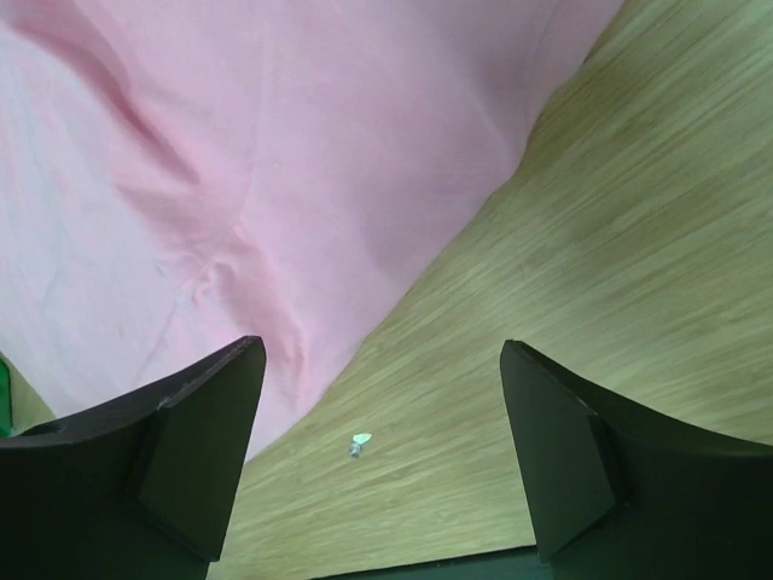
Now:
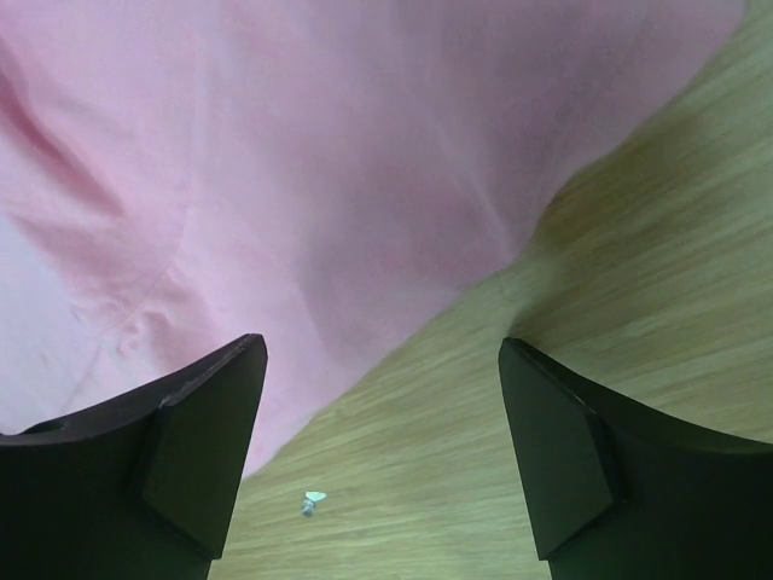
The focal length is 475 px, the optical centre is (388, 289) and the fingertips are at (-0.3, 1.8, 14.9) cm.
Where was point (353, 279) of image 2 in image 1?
[388, 212]
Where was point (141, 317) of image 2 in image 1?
[213, 267]
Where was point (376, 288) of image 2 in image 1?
[407, 217]
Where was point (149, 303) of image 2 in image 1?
[219, 256]
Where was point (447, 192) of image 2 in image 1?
[457, 120]
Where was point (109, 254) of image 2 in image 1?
[188, 216]
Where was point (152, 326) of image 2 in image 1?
[222, 275]
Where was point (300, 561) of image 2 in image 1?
[349, 513]
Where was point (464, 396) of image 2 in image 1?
[488, 310]
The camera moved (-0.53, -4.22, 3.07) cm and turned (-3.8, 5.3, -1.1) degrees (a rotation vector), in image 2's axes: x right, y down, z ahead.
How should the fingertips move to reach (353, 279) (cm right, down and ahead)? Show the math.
Match in image 1: (388, 212)
Lens distortion: small
Without the rotation = (388, 212) rotated by (3.8, -5.3, 1.1) degrees = (345, 178)
Shift in y = 178 - 279 = -101 px
Pixels from centre = 178 - 289 = -111 px
Depth = (focal length × move down - pixels from centre × move ahead) / shift = (475 × (-4.22) - (-111) × 3.07) / (-101) = (-2004.5 - (-340.77)) / (-101) = -1663.73 / (-101) = 16.5 cm
Right of the camera = (x - centre x) × depth / focal length = (353 - 388) × 16.5 / 475 = -1.2 cm
Down from the camera = (y - centre y) × depth / focal length = (279 - 289) × 16.5 / 475 = -0.3 cm
Offset = (right, down, depth) - fingertips = (-1.2, -0.3, 16.5) - (-0.3, 1.8, 14.9) = (-0.9, -2.1, 1.6) cm
Would closing now pinch that exact spot? no
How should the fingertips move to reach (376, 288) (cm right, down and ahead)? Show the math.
Match in image 1: (407, 217)
Lens distortion: small
Without the rotation = (407, 217) rotated by (3.8, -5.3, 1.1) degrees = (365, 184)
Shift in y = 184 - 288 = -104 px
Pixels from centre = 184 - 289 = -105 px
Depth = (focal length × move down - pixels from centre × move ahead) / shift = (475 × (-4.22) - (-105) × 3.07) / (-104) = (-2004.5 - (-322.35)) / (-104) = -1682.15 / (-104) = 16.2 cm
Right of the camera = (x - centre x) × depth / focal length = (376 - 388) × 16.2 / 475 = -0.4 cm
Down from the camera = (y - centre y) × depth / focal length = (288 - 289) × 16.2 / 475 = 0.0 cm
Offset = (right, down, depth) - fingertips = (-0.4, 0.0, 16.2) - (-0.3, 1.8, 14.9) = (-0.1, -1.8, 1.3) cm
Would closing now pinch that exact spot? no
